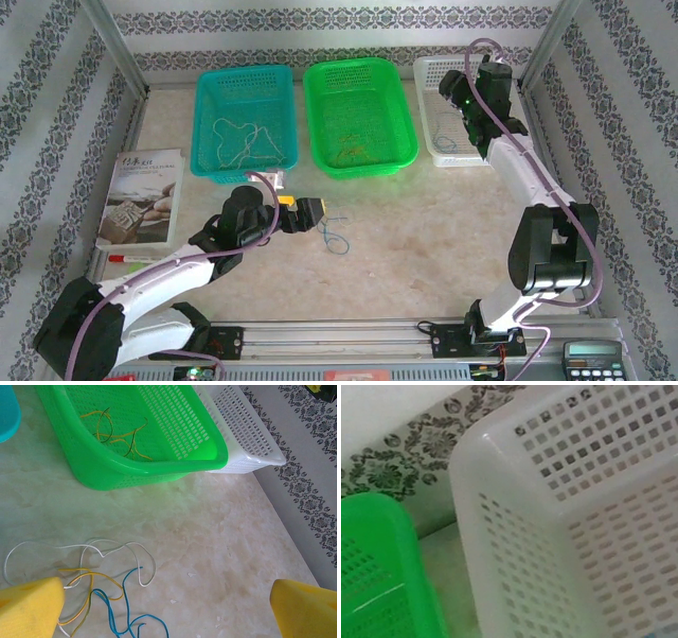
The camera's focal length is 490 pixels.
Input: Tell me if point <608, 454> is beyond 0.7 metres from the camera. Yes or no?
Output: No
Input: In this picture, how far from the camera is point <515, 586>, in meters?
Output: Approx. 0.292 metres
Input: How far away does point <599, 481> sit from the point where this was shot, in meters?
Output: Approx. 0.391 metres
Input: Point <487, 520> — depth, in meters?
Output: Approx. 0.314 metres
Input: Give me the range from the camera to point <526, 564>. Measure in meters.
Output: Approx. 0.318 metres
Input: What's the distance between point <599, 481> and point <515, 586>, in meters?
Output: Approx. 0.138 metres
